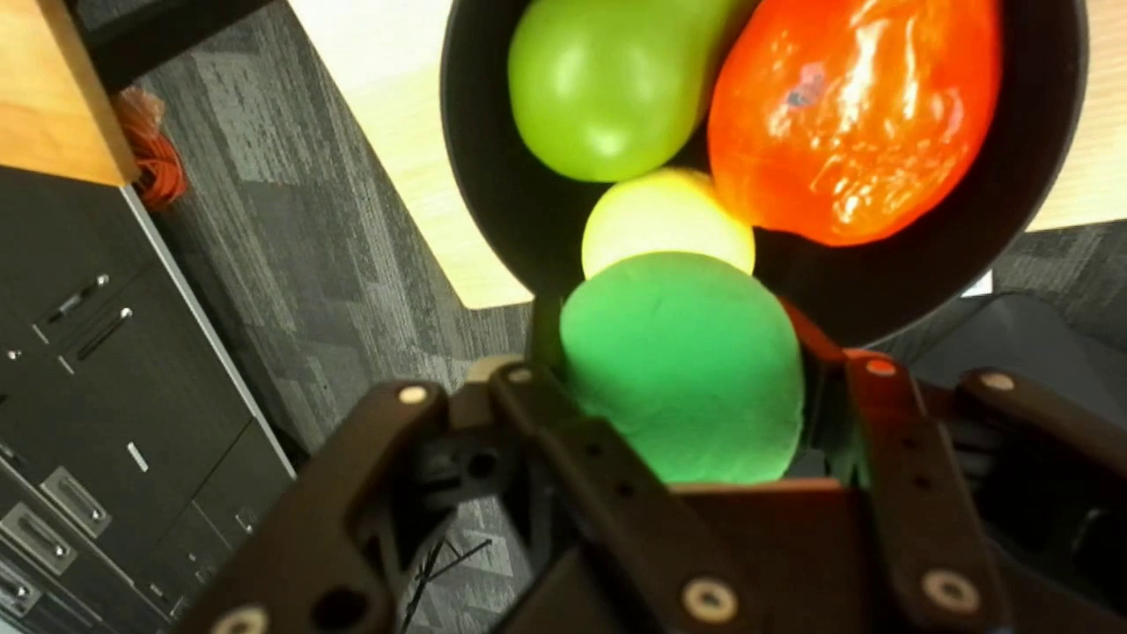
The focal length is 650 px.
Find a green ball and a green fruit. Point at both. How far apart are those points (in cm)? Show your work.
Green ball: at (679, 337), depth ~ 13.4 cm
Green fruit: at (616, 60), depth ~ 18.2 cm
Gap across the image ~ 7.7 cm
Depth gap = 18.2 - 13.4 = 4.8 cm
Straight-line distance = sqrt(gap across the image**2 + depth gap**2) = sqrt(7.7**2 + 4.8**2) = 9.1 cm
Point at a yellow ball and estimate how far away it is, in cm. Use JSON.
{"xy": [659, 212], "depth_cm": 20.7}
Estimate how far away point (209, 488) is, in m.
1.660
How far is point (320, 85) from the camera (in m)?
1.156
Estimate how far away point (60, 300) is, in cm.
127.7
